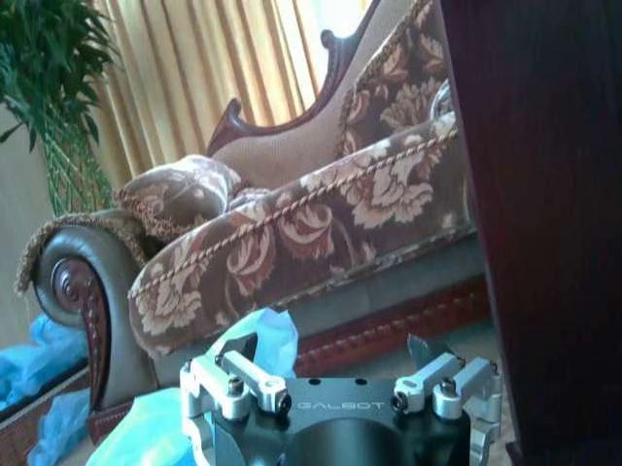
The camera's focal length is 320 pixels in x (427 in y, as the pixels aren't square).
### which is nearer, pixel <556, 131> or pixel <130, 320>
pixel <556, 131>

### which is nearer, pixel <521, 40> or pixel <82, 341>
pixel <521, 40>

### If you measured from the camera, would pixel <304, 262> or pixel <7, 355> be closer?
pixel <304, 262>

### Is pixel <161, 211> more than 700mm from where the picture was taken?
yes

